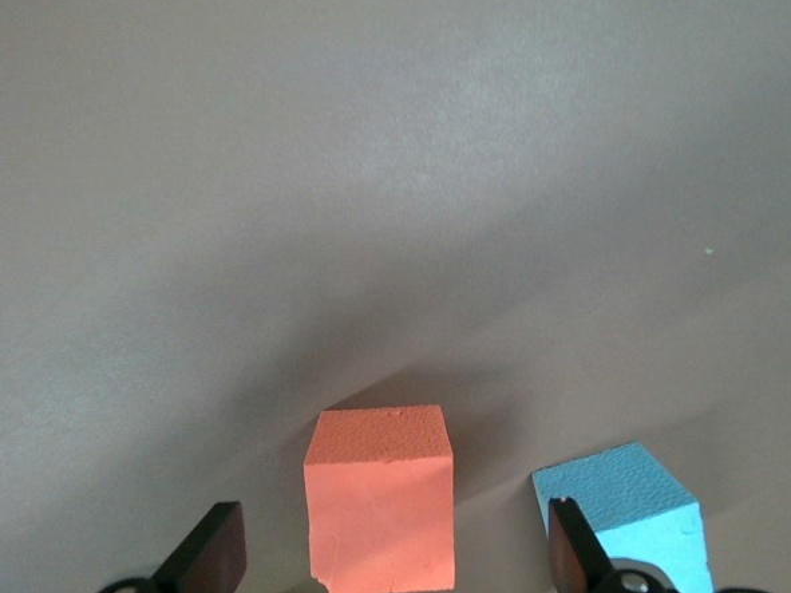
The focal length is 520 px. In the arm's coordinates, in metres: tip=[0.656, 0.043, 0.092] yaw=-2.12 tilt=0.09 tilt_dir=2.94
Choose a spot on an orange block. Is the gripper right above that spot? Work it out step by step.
Orange block: pixel (382, 503)
Going straight down, the gripper lands at: (399, 439)
Offset right in the picture ≈ -0.007 m
Offset up in the picture ≈ -0.021 m
Picture right, in the arm's axes = (cos(yaw), sin(yaw)) = (cos(-2.12), sin(-2.12)) = (-0.522, -0.853)
Picture up, in the arm's axes = (-sin(yaw), cos(yaw)) = (0.853, -0.522)
Move = offset right * picture right + offset up * picture up = -0.007 * (-0.522, -0.853) + (-0.021) * (0.853, -0.522) = (-0.014, 0.017) m
Target = tip + move = (0.656, 0.043) + (-0.014, 0.017) = (0.642, 0.060) m
Distance to move = sqrt((-0.014)^2 + 0.017^2) = 0.022 m
Lined up (within 0.02 m)? 0.022 >= 0.02, so no
